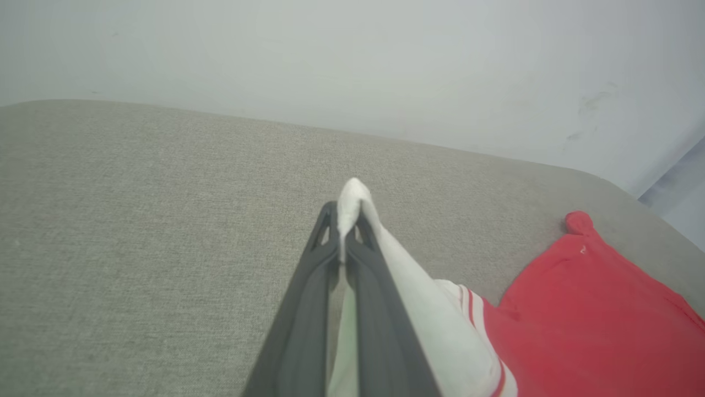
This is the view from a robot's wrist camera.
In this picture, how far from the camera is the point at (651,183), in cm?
87.0 cm

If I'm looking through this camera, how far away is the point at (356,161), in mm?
351 mm

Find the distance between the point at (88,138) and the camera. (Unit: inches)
11.0 in

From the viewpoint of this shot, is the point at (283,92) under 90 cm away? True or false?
True

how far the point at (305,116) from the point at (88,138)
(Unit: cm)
36.6 cm

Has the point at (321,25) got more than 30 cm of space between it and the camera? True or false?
True

